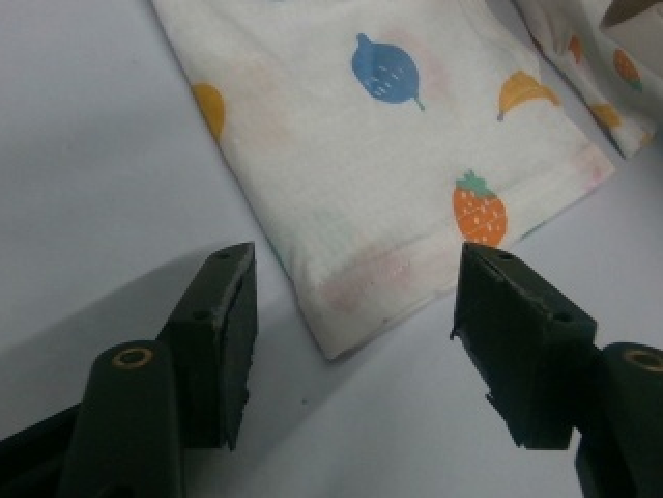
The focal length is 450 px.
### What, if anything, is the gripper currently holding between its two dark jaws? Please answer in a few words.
Nothing at all

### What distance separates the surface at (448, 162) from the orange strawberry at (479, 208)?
1.9 cm

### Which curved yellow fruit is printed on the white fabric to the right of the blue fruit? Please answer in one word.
Banana

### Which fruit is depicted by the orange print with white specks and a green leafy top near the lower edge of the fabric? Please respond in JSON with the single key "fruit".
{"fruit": "strawberry"}

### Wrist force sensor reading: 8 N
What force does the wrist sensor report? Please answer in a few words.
8 N

